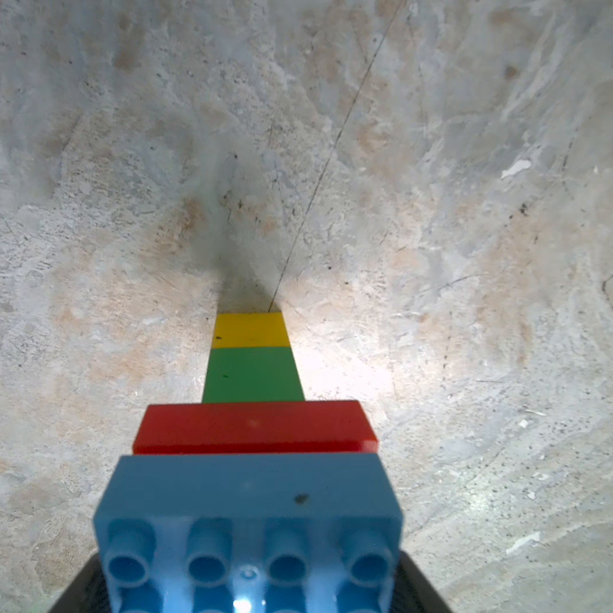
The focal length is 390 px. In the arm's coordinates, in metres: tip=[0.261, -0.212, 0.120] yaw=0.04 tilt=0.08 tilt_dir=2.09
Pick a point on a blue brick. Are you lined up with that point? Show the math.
Blue brick: at (248, 502)
Where the gripper would land: (250, 567)
Error right in the picture ~ -0.001 m
Error up in the picture ~ 0.023 m
Picture right, in the arm's axes = (cos(yaw), sin(yaw)) = (cos(0.04), sin(0.04)) = (0.999, 0.040)
Picture up, in the arm's axes = (-sin(yaw), cos(yaw)) = (-0.040, 0.999)
Move = error right * picture right + error up * picture up = -0.001 * (0.999, 0.040) + 0.023 * (-0.040, 0.999) = (-0.002, 0.023) m
Target = tip + move = (0.261, -0.212) + (-0.002, 0.023) = (0.259, -0.189) m
Distance to move = sqrt((-0.002)**2 + 0.023**2) = 0.023 m
Lined up (within 0.02 m)? 0.023 >= 0.02, so no
